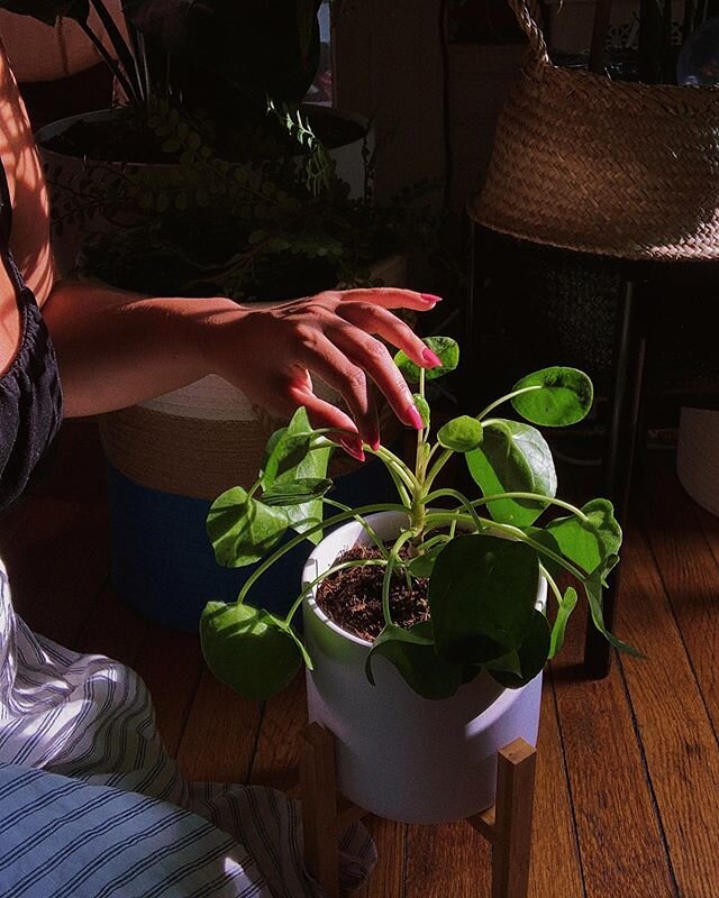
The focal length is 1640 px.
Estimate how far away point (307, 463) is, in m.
1.21
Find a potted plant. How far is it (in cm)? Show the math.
Position in the image: (419, 593)
Edge pixels: (338, 781), (540, 370)
Span in the image = sqrt((540 - 338)**2 + (781 - 370)**2) = 458 px
Physical span ~ 33.8 cm
Distance = focal length * physical span / span in the image = 1640 * 33.8 / 458 = 121.0 cm
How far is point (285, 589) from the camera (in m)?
1.73
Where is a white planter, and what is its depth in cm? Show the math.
Position in the image: (96, 174)
Edge pixels: (52, 188), (372, 144)
Span in the image = sqrt((372 - 52)**2 + (188 - 144)**2) = 323 px
Physical span ~ 35.8 cm
Distance = focal length * physical span / span in the image = 1640 * 35.8 / 323 = 181.8 cm
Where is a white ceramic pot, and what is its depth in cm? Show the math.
Position in the image: (404, 724)
Edge pixels: (303, 574), (476, 812)
Span in the image = sqrt((476 - 303)**2 + (812 - 574)**2) = 294 px
Physical span ~ 22.2 cm
Distance = focal length * physical span / span in the image = 1640 * 22.2 / 294 = 123.8 cm
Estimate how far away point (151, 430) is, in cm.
168.0
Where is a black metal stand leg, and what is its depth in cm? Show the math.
Position in the image: (618, 455)
Edge pixels: (598, 677), (631, 283)
Span in the image = sqrt((631 - 598)**2 + (677 - 283)**2) = 395 px
Physical span ~ 38.1 cm
Distance = focal length * physical span / span in the image = 1640 * 38.1 / 395 = 158.2 cm
